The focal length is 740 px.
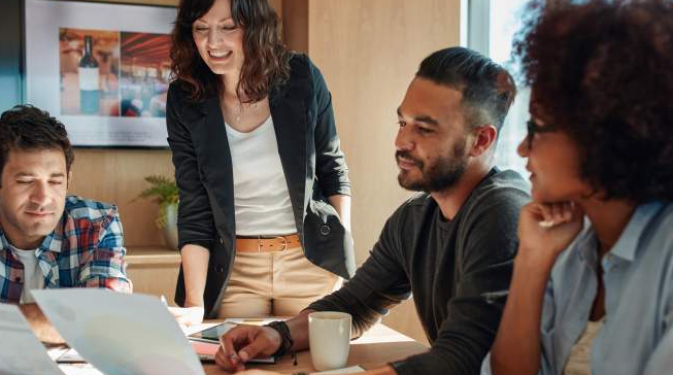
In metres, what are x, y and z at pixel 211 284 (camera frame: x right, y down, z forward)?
(-0.34, 0.27, 2.03)

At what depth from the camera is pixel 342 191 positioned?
7.22 ft

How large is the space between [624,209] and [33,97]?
10.7 feet

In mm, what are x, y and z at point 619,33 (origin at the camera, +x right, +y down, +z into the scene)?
(365, -198, 958)

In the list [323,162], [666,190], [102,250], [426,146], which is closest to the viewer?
[666,190]

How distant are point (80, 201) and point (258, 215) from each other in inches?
18.5

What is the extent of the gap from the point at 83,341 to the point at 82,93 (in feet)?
9.73

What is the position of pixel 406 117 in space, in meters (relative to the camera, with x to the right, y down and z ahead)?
(0.14, -0.14, 1.53)

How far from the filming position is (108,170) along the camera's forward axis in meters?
3.88

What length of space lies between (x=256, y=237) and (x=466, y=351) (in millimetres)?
924

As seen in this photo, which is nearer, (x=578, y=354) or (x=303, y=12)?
(x=578, y=354)

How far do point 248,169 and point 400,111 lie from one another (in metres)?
0.65

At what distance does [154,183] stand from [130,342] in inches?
115

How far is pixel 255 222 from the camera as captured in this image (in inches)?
81.2

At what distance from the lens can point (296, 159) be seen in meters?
2.07

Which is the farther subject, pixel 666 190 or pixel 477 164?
pixel 477 164

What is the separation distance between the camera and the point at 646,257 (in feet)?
3.43

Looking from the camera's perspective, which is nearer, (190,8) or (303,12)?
(190,8)

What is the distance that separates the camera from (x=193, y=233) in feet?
6.75

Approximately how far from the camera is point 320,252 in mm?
2077

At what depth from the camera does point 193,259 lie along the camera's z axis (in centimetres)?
203

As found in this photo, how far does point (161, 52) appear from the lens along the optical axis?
3893mm

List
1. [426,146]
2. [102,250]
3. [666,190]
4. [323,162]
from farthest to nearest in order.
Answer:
[323,162] > [102,250] > [426,146] > [666,190]
